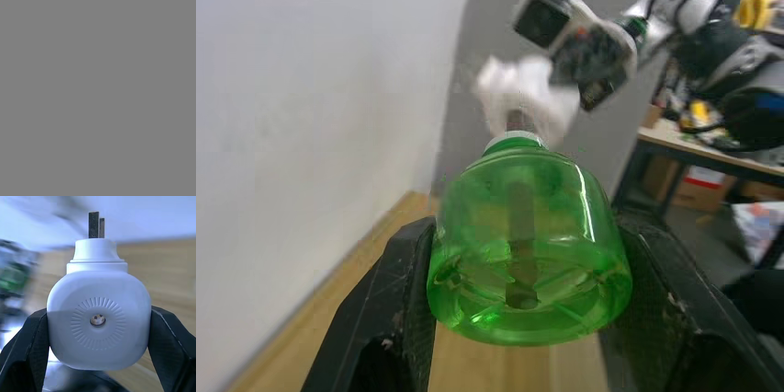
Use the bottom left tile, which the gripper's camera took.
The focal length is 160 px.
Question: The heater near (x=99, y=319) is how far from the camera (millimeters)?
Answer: ~90 millimeters

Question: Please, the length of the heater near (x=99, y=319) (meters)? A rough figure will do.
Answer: ~0.09 meters

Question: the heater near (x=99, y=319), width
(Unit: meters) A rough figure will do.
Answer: ~0.05 meters

